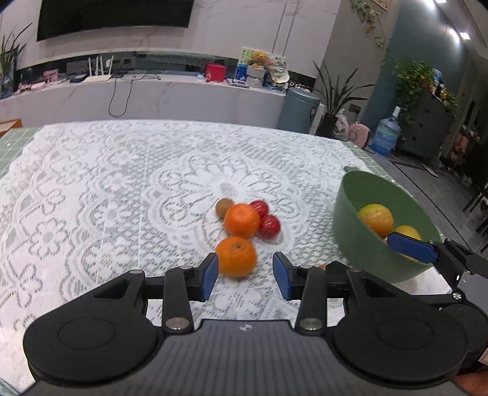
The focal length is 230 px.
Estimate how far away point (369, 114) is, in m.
2.151
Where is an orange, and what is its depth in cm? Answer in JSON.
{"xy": [238, 259], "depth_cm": 22.2}
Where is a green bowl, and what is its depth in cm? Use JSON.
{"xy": [365, 250], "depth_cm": 23.8}
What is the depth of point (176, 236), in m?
0.264
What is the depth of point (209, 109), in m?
1.504
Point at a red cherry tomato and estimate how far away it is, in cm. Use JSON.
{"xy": [270, 226], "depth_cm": 28.1}
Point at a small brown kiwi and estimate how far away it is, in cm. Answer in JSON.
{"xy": [224, 204], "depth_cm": 29.6}
